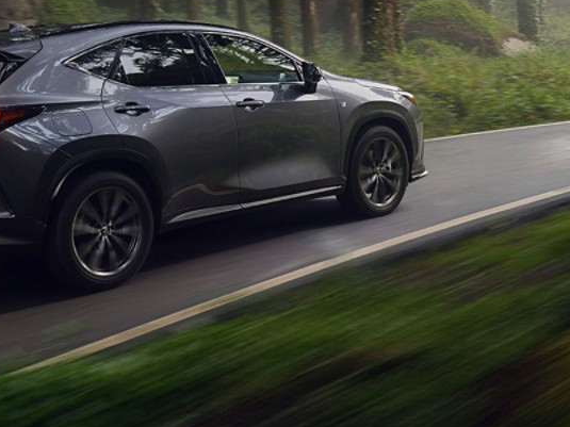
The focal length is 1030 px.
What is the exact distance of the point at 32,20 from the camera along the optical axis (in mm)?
24156

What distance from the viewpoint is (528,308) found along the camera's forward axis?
14.0 ft

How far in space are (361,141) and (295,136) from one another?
0.86 meters

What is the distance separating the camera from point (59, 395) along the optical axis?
3758mm

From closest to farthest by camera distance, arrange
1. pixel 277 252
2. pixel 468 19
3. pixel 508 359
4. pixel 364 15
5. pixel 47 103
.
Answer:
pixel 508 359 → pixel 47 103 → pixel 277 252 → pixel 364 15 → pixel 468 19

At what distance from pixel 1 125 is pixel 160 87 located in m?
1.37

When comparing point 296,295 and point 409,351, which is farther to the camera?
point 296,295

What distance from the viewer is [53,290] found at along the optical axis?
6.72 m

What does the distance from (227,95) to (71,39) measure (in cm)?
130

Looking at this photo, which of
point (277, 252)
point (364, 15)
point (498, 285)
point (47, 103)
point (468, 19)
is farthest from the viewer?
point (468, 19)

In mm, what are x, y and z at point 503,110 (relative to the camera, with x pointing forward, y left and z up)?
(17544, -3555, 1714)

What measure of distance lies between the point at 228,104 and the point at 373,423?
474cm

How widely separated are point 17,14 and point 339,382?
21587 mm

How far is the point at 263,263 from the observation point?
7253 millimetres

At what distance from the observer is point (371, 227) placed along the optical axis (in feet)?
27.6

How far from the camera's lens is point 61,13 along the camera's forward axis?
83.6ft

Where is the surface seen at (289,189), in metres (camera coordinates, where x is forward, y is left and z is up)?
(8.01, -0.03, 0.19)

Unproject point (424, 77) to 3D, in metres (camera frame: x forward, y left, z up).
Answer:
(19.20, -2.51, 2.49)

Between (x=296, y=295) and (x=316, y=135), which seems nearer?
(x=296, y=295)

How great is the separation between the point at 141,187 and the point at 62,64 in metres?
1.00

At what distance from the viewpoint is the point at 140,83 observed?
23.0 feet

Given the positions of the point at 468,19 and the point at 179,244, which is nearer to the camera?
the point at 179,244

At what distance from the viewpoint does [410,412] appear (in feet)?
10.1
